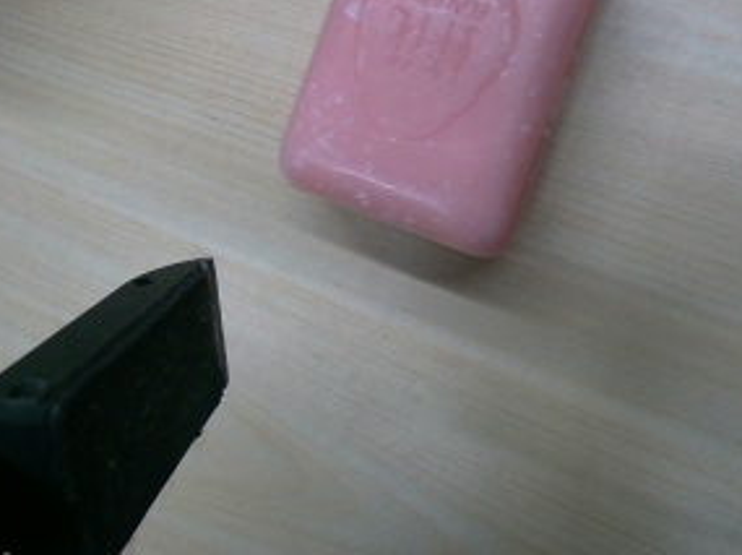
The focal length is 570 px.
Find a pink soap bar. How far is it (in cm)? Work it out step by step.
Location: (464, 3)
Endpoints: (331, 13), (560, 98)
Apparent size = √((560 − 331)² + (98 − 13)²) = 244 px
Real size ≈ 5.2 cm
Depth = focal length × real size / apparent size = 570 × 5.2 / 244 = 12.1 cm
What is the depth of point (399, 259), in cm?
14.7
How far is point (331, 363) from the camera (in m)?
0.150
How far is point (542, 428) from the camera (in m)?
0.139
